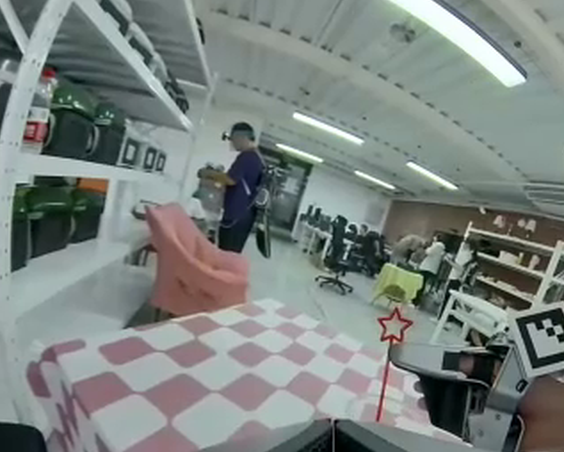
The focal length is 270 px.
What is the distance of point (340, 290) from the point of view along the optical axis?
13.865ft

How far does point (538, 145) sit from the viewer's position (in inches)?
98.50

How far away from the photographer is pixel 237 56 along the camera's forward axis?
381.6 centimetres

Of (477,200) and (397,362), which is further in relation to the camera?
(477,200)

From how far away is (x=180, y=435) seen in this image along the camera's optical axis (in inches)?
10.45

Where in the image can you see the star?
(390, 330)

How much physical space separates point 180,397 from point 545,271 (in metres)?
4.859

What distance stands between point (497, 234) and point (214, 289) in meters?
4.860

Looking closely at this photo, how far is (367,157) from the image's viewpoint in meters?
5.313

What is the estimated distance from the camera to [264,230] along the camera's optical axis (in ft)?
8.287

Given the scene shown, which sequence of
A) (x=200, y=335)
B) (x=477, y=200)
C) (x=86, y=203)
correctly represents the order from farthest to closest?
(x=477, y=200), (x=86, y=203), (x=200, y=335)

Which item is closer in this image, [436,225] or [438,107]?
[438,107]

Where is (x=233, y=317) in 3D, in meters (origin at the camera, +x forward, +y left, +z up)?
(0.630, 0.121, -0.218)

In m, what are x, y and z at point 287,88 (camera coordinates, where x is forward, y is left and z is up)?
(4.432, -0.038, 2.294)

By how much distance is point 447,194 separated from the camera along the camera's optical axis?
17.082 ft

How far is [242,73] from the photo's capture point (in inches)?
174.20

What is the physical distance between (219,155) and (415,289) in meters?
4.539

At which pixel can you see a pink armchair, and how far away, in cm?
[191,274], 149.6 cm

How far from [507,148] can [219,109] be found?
517.1 cm
